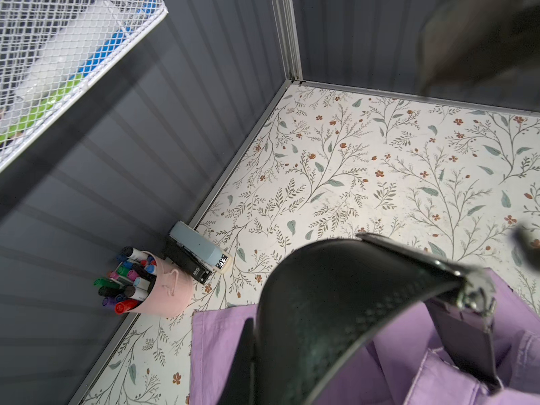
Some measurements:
Could you check which is nearer to the camera, pixel (37, 358) or pixel (74, 58)?
=> Pixel (74, 58)
Could you check which is nearer to the camera, pixel (41, 238) or pixel (80, 70)?
=> Pixel (80, 70)
Could you check which is nearer to the camera, pixel (365, 154) or pixel (521, 291)?
=> Pixel (521, 291)
I want to know how far pixel (65, 194) is from the camera.
=> ~12.9 in
How far is it from pixel (37, 358) over to pixel (74, 58)?
=> ~17.6 in
